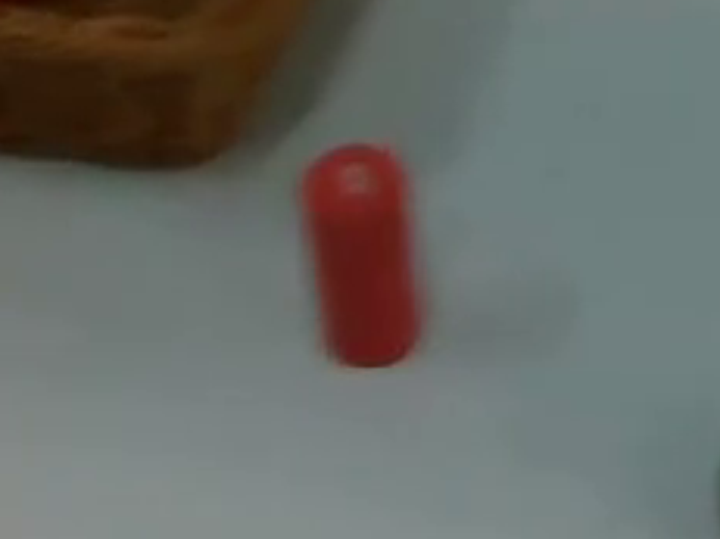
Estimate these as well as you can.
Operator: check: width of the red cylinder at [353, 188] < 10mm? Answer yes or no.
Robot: no
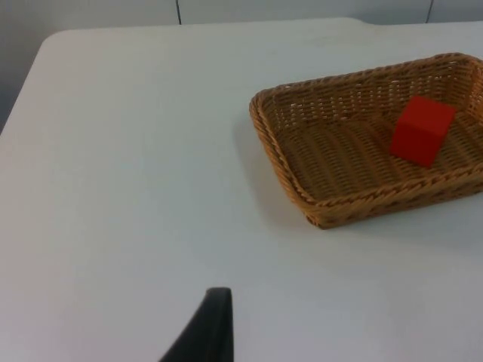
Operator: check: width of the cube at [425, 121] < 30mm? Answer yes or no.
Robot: no
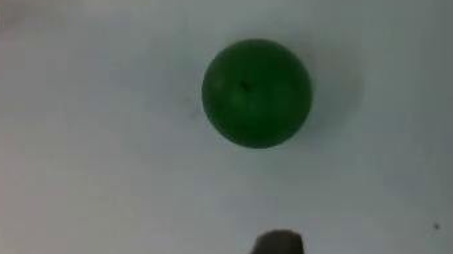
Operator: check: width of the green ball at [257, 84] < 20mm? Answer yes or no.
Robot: no
